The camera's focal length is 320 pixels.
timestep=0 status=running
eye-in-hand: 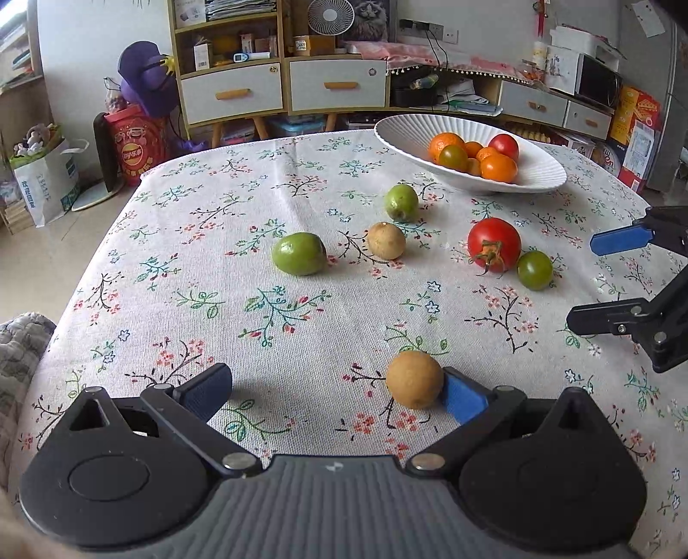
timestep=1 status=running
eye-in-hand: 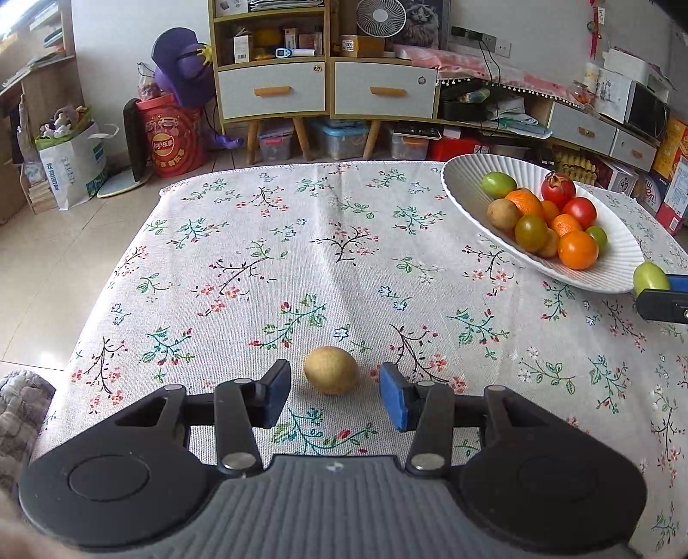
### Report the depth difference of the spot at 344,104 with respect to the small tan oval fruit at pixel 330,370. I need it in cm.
80.5

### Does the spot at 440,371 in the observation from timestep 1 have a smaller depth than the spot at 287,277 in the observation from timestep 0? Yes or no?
Yes

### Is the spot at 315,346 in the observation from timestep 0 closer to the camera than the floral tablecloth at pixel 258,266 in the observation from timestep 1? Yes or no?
Yes

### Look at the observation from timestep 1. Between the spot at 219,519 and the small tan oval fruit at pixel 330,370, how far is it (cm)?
10.8

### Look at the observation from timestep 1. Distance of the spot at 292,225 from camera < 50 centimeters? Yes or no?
Yes

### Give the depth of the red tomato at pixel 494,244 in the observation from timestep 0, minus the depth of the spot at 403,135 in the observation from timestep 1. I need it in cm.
-88.0

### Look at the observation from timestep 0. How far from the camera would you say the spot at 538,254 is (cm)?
18.5

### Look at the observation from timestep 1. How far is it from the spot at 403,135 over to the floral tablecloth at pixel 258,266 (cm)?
105.8

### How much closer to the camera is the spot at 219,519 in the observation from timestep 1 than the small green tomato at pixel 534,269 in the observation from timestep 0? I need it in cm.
13.9

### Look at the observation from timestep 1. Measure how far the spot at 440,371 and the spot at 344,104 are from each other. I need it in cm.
104.5

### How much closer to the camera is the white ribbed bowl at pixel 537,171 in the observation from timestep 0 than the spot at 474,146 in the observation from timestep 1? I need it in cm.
80.4

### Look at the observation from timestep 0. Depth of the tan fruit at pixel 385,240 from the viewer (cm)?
20.1

